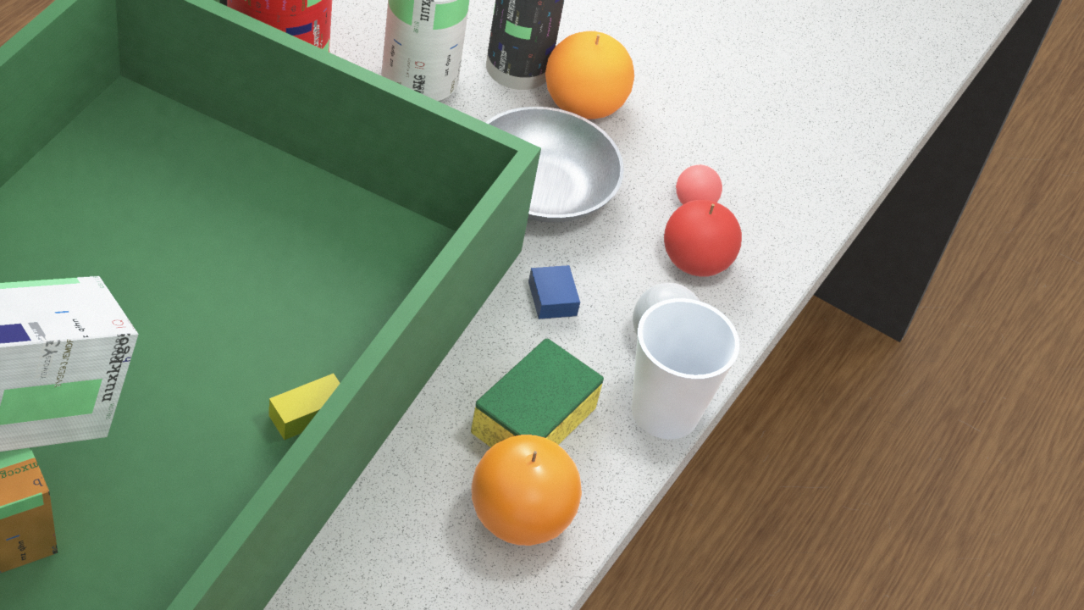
Going straight from the sponge at (538,397) to the bowl at (566,162) covers 0.3 meters.
The camera is separated from the ball at (699,184) by 1.5 meters.
The distance between the lens and the block at (554,291) is 1.4 meters.
